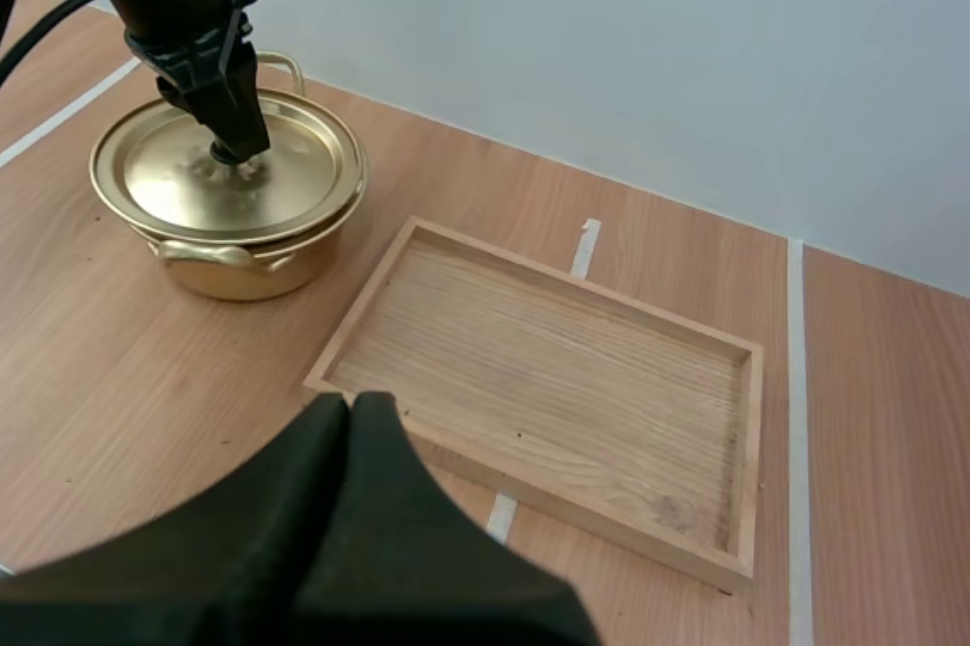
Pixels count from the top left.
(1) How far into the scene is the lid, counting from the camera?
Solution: 41.6 cm
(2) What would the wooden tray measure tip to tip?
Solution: 25.8 cm
